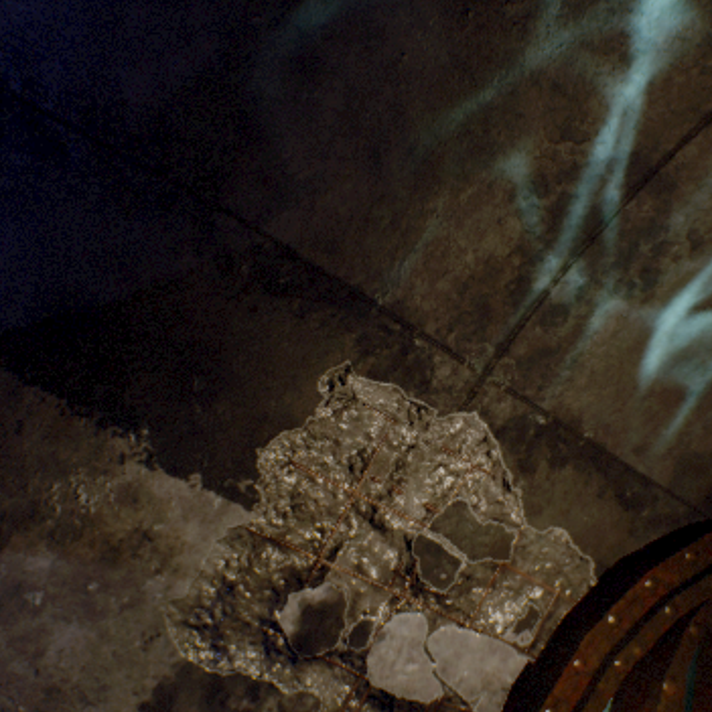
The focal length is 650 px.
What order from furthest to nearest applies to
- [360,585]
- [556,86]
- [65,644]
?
[360,585] > [65,644] > [556,86]

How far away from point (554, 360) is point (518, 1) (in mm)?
1388

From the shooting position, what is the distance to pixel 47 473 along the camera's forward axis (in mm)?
2517

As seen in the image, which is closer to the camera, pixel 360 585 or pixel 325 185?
pixel 325 185

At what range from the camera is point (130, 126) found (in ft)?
8.41

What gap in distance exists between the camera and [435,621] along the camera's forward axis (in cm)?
286

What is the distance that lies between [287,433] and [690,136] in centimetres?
191

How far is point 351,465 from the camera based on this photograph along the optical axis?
8.97 ft

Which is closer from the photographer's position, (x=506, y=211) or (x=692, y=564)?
(x=506, y=211)

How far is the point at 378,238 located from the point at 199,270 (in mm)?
686

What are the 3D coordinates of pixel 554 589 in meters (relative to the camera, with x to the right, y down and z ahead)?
(0.97, 1.14, 3.00)

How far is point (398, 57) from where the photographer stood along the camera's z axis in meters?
2.32

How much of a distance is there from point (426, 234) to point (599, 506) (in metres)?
1.56

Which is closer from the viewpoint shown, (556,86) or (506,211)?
(556,86)

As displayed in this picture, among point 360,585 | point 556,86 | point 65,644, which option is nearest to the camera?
point 556,86

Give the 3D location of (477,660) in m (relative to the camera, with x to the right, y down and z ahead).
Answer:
(0.58, 1.43, 2.92)

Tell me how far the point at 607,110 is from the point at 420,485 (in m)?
1.66

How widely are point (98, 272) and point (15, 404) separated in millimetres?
573

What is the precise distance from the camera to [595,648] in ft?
9.21

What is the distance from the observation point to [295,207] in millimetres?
2533

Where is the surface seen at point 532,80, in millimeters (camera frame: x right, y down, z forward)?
(634, -973, 2304)

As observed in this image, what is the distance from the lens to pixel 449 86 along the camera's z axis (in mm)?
2353

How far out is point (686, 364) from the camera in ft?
9.26
